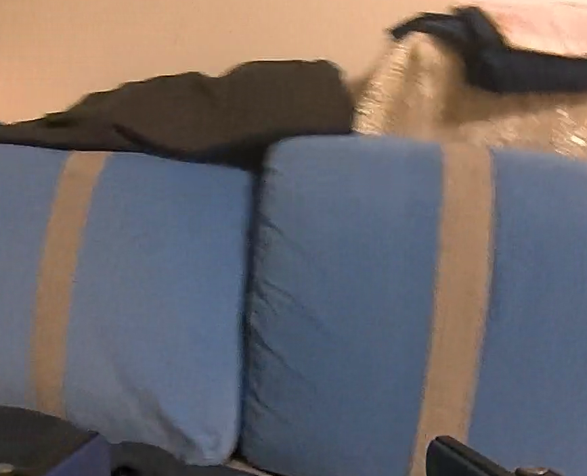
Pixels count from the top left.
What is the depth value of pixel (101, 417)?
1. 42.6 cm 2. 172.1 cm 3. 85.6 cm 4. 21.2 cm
1
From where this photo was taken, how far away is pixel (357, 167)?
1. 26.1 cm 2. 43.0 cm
2
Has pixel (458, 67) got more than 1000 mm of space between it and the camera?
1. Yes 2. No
2
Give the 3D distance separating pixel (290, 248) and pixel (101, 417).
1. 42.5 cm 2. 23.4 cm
2
